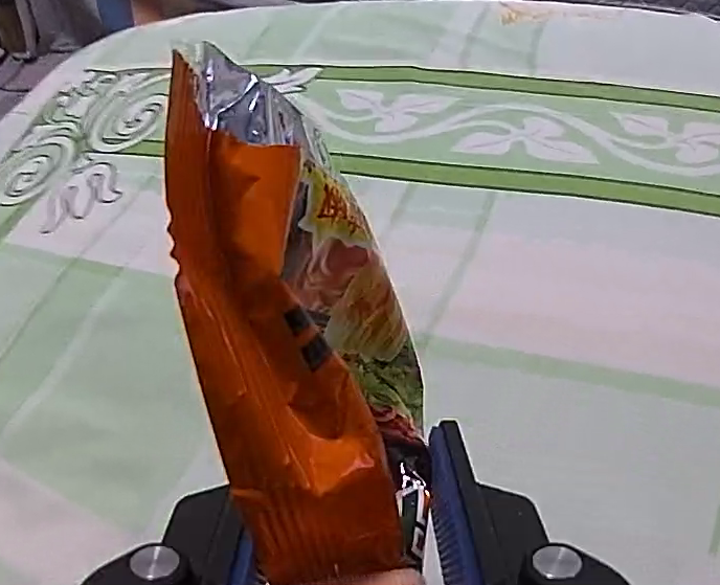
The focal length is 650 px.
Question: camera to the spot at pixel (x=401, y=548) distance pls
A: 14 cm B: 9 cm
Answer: B

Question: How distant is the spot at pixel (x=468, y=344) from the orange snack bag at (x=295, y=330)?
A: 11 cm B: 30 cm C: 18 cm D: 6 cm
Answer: C

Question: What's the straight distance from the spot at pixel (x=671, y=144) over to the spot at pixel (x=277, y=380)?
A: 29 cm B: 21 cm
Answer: A

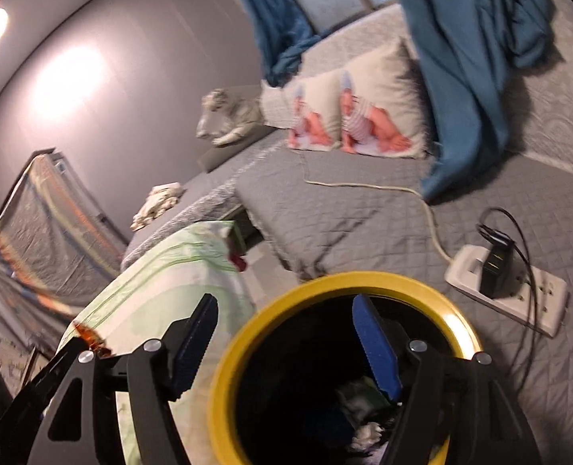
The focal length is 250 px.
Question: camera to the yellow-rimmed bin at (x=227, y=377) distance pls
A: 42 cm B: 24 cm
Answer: B

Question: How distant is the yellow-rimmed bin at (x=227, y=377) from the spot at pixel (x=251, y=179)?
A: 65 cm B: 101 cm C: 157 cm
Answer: B

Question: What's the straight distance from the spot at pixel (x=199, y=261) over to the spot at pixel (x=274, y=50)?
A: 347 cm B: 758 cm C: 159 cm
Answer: C

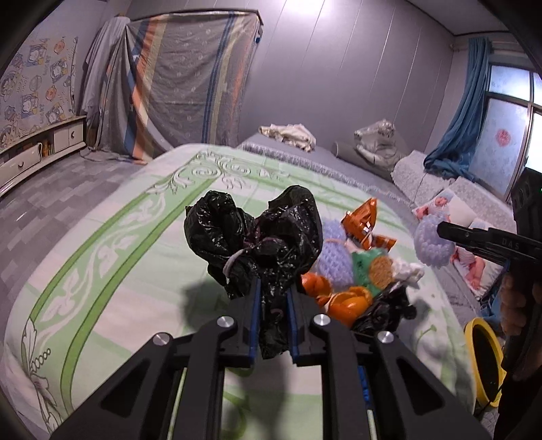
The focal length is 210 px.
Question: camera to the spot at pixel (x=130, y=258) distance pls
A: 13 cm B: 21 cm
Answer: B

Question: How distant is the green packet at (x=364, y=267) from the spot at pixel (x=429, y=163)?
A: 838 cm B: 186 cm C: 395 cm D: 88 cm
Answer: B

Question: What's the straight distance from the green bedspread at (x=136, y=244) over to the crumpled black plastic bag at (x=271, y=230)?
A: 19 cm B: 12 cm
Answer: A

